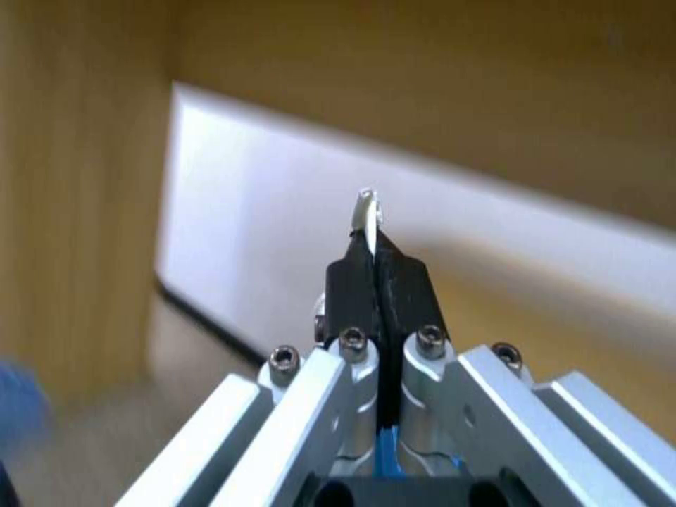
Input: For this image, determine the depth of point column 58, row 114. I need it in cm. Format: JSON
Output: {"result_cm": 59.5}
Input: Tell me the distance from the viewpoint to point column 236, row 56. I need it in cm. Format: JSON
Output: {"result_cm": 59.8}
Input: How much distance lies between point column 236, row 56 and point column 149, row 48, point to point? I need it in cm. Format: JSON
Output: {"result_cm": 24.1}
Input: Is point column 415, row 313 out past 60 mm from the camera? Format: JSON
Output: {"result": true}
